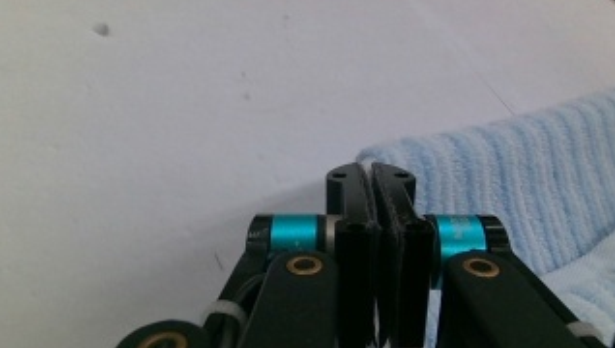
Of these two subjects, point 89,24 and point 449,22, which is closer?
point 89,24

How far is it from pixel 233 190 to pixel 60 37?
0.276ft

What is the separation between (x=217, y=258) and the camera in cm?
12.7

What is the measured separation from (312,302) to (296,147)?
10.5 centimetres

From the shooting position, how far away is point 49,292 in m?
0.11

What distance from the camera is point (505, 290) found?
0.209ft

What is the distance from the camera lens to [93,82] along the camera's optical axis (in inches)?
5.80

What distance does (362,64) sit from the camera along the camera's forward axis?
0.21 meters

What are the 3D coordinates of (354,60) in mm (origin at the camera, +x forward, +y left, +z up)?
(209, -24, 56)

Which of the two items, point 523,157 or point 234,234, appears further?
point 523,157

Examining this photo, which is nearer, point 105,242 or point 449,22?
point 105,242

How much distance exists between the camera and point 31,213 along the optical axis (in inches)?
4.57

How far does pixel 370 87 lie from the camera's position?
0.659 feet

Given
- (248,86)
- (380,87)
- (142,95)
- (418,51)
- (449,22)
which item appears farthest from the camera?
(449,22)

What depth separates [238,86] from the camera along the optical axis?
171mm

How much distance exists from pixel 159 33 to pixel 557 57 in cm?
28.4

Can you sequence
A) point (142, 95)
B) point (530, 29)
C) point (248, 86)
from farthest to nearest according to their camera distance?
point (530, 29) > point (248, 86) > point (142, 95)

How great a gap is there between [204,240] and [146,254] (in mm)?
17

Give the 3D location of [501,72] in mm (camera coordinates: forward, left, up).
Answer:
(259, -122, 64)

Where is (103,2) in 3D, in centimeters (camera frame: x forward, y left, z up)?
(17.1, 8.1, 6.8)

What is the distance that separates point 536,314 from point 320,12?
0.20 metres

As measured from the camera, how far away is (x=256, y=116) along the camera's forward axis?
16.5 centimetres

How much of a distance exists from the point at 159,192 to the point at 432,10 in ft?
0.72
